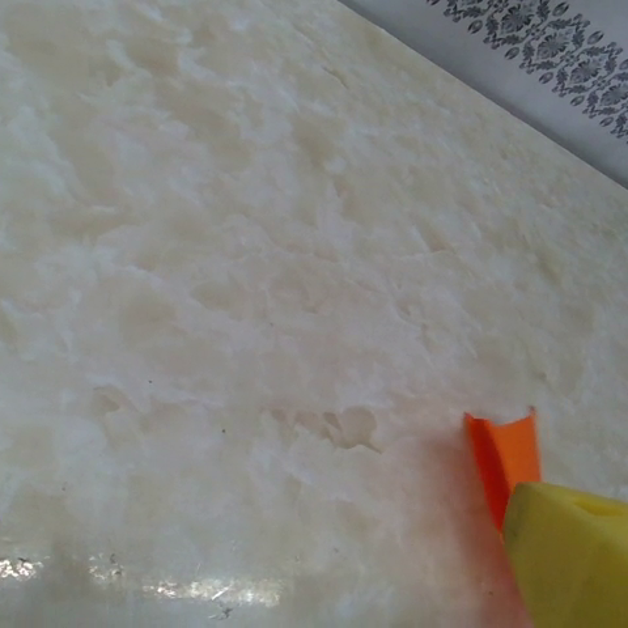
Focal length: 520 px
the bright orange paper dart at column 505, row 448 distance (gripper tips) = 30.7 centimeters
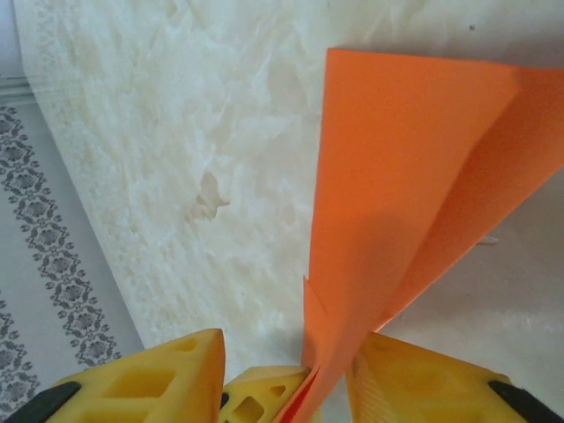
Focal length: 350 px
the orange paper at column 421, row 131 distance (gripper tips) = 7.1 centimeters
